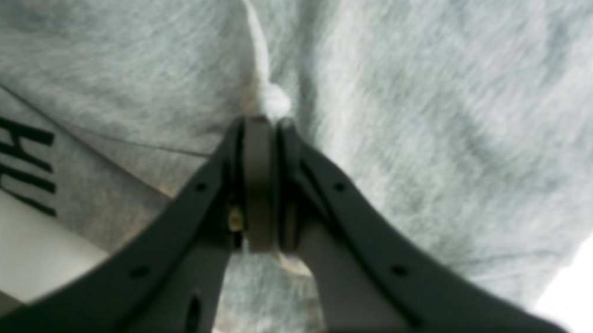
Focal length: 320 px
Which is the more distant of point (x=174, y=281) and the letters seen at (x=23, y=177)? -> The letters seen at (x=23, y=177) is the more distant one.
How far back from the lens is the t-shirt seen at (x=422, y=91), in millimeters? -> About 146 millimeters.
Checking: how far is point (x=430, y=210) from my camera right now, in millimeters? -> Depth: 154 millimeters.
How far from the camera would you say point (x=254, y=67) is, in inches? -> Roughly 5.4 inches from the viewpoint.
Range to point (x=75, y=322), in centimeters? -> Point (x=75, y=322) sits about 4.6 centimeters away.
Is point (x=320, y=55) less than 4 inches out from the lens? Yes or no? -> no
